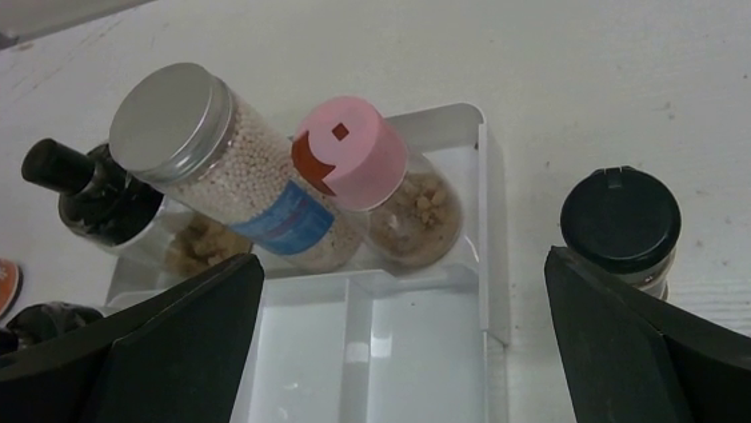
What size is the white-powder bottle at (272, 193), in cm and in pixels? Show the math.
Physical size ≈ 15.5 cm
Opposite edges: (129, 94), (354, 250)
Size in the image = sqrt((354 - 129)^2 + (250 - 94)^2) = 274 px
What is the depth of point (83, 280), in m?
0.427
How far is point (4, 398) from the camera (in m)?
0.059
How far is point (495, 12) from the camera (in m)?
0.390
